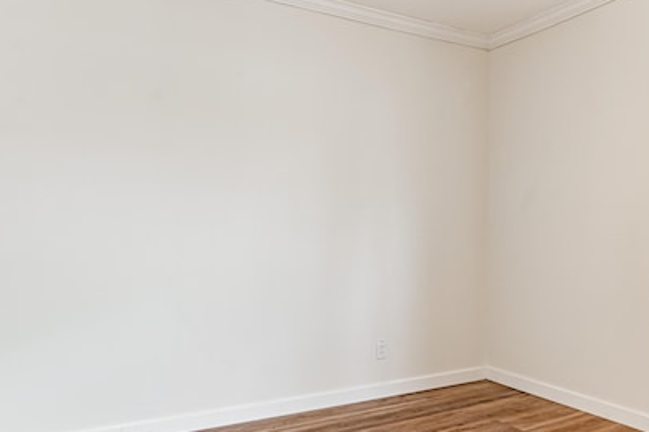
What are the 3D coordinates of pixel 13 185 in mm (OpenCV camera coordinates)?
(-1568, -152, 2756)

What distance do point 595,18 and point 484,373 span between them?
2.69 m

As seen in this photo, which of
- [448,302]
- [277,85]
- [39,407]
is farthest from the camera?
[448,302]

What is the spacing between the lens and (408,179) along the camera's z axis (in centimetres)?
391

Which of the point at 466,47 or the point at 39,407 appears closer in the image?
the point at 39,407

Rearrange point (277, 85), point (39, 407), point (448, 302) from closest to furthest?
point (39, 407) < point (277, 85) < point (448, 302)

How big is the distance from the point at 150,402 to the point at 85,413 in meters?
0.33

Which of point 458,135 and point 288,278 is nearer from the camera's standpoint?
point 288,278

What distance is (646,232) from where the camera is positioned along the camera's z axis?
10.3 feet

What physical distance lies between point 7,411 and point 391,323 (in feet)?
7.72

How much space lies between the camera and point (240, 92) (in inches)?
131

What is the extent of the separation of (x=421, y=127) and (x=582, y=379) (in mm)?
2069

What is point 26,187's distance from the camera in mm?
2782

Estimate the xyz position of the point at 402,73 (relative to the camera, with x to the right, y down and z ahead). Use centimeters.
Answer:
(57, -104, 391)

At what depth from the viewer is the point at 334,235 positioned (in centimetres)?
362

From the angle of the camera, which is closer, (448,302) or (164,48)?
(164,48)

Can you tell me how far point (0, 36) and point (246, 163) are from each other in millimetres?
1400

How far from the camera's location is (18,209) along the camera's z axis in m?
2.76

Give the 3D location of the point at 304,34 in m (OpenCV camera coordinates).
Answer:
(-0.13, -1.19, 3.54)

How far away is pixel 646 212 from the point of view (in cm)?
314

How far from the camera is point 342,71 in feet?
12.1

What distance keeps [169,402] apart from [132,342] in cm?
41

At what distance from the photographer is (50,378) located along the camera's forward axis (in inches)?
110
